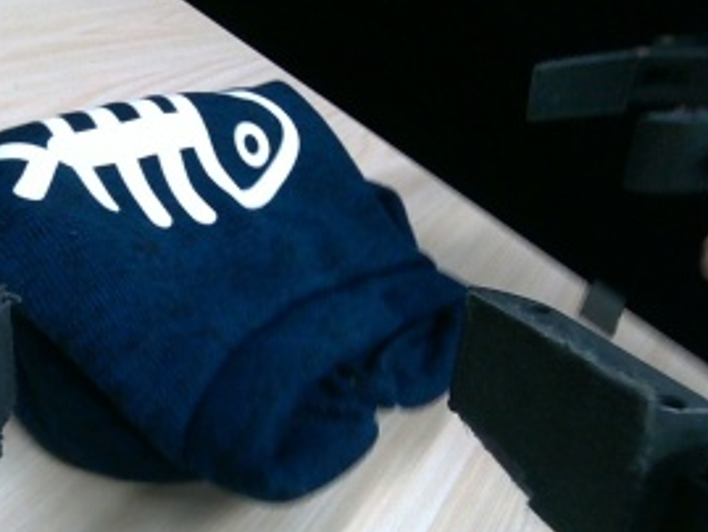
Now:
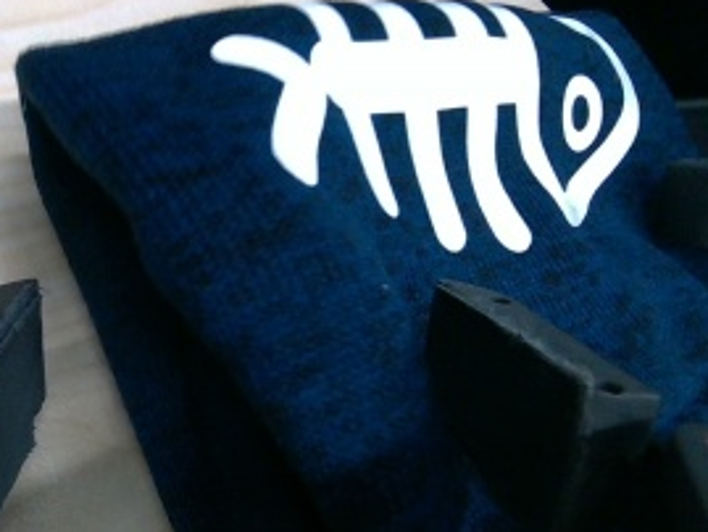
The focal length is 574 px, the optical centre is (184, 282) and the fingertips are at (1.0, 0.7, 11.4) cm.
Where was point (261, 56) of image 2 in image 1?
[17, 151]
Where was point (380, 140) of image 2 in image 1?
[102, 179]
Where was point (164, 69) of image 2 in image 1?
out of view
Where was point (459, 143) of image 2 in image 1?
[158, 173]
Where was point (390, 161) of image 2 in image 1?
[111, 188]
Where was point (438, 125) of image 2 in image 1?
[140, 166]
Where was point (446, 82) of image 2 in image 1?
[138, 143]
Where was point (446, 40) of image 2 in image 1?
[134, 121]
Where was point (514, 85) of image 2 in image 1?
[189, 137]
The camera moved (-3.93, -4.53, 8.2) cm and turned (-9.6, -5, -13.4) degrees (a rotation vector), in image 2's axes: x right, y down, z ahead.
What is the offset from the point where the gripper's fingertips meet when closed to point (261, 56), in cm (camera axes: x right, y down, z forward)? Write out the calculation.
In image 1: (17, 151)
Lens distortion: small
Corrected for the turn = (17, 151) rotated by (9.6, 5, 13.4) degrees = (109, 18)
Disparity in x = 109 − 261 = -152 px
Pixels from centre = 109 − 184 = -75 px
Depth = (focal length × move right − pixels from centre × move ahead) ÷ disparity = (574 × (-3.93) − (-75) × 8.2) ÷ (-152) = (-2255.82 − (-615)) ÷ (-152) = -1640.82 ÷ (-152) = 10.8 cm
Right of the camera = (x − centre x) × depth ÷ focal length = (261 − 184) × 10.8 ÷ 574 = 1.4 cm
Down from the camera = (y − centre y) × depth ÷ focal length = (56 − 282) × 10.8 ÷ 574 = -4.3 cm
From the fingertips = (right, down, depth) − fingertips = (1.4, -4.3, 10.8) − (1.0, 0.7, 11.4) = (0.4, -5.0, -0.6) cm
Would the fingertips close on that exact spot? no
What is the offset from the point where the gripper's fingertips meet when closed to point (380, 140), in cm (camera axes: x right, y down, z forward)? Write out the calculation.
In image 1: (102, 179)
Lens distortion: small
Corrected for the turn = (102, 179) rotated by (9.6, 5, 13.4) degrees = (188, 66)
Disparity in x = 188 − 380 = -192 px
Pixels from centre = 188 − 184 = 4 px
Depth = (focal length × move right − pixels from centre × move ahead) ÷ disparity = (574 × (-3.93) − 4 × 8.2) ÷ (-192) = (-2255.82 − 32.8) ÷ (-192) = -2288.62 ÷ (-192) = 11.9 cm
Right of the camera = (x − centre x) × depth ÷ focal length = (380 − 184) × 11.9 ÷ 574 = 4.1 cm
Down from the camera = (y − centre y) × depth ÷ focal length = (140 − 282) × 11.9 ÷ 574 = -2.9 cm
From the fingertips = (right, down, depth) − fingertips = (4.1, -2.9, 11.9) − (1.0, 0.7, 11.4) = (3.1, -3.6, 0.5) cm
Would the fingertips close on that exact spot? no
